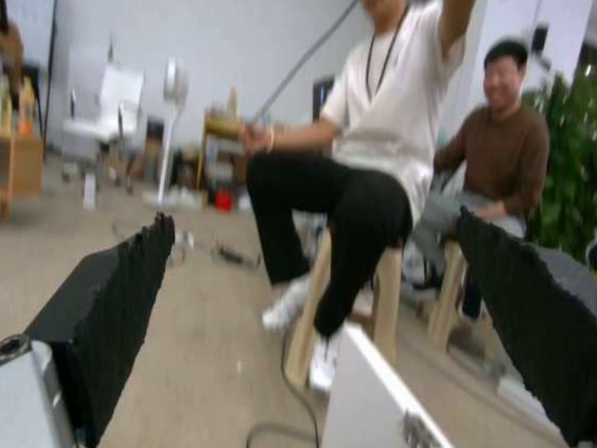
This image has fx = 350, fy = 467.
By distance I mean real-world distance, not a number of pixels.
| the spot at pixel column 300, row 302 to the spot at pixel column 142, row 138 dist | 3.94 meters |
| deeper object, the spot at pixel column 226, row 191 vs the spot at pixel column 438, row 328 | the spot at pixel column 226, row 191 |
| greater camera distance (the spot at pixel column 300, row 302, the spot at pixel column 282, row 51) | the spot at pixel column 282, row 51 |
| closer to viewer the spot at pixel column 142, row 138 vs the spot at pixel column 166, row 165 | the spot at pixel column 166, row 165 |
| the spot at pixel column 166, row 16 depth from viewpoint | 4.63 meters |
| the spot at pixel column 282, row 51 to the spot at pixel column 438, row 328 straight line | 3.85 meters |
